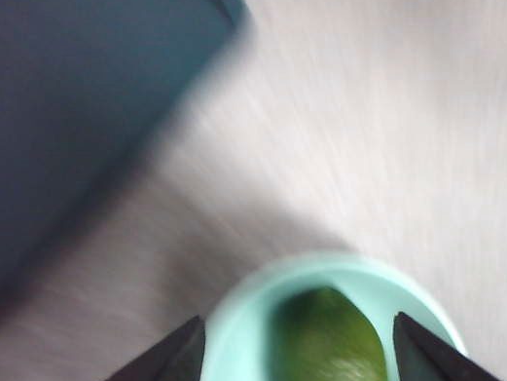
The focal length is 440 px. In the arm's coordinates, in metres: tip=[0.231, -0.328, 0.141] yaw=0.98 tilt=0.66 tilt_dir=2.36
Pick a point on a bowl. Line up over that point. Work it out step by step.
Bowl: at (227, 377)
Going straight down, the gripper lands at: (277, 337)
Offset right in the picture ≈ -0.023 m
Offset up in the picture ≈ -0.018 m
Picture right, in the arm's axes = (cos(yaw), sin(yaw)) = (cos(0.98), sin(0.98)) = (0.557, 0.830)
Picture up, in the arm's axes = (-sin(yaw), cos(yaw)) = (-0.830, 0.557)
Move = offset right × picture right + offset up × picture up = -0.023 × (0.557, 0.830) + (-0.018) × (-0.830, 0.557) = (0.002, -0.029) m
New position = tip + move = (0.231, -0.328) + (0.002, -0.029) = (0.233, -0.357) m
Length of the move = √(0.002² + (-0.029)²) = 0.029 m
Lined up already (within 0.02 m)? 0.029 ≥ 0.02, so no
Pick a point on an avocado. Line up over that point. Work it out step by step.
Avocado: at (333, 377)
Going straight down, the gripper lands at: (277, 337)
Offset right in the picture ≈ 0.021 m
Offset up in the picture ≈ -0.017 m
Picture right, in the arm's axes = (cos(yaw), sin(yaw)) = (cos(0.98), sin(0.98)) = (0.557, 0.830)
Picture up, in the arm's axes = (-sin(yaw), cos(yaw)) = (-0.830, 0.557)
Move = offset right × picture right + offset up × picture up = 0.021 × (0.557, 0.830) + (-0.017) × (-0.830, 0.557) = (0.026, 0.008) m
New position = tip + move = (0.231, -0.328) + (0.026, 0.008) = (0.257, -0.320) m
Length of the move = √(0.026² + 0.008²) = 0.027 m
Lined up already (within 0.02 m)? 0.027 ≥ 0.02, so no
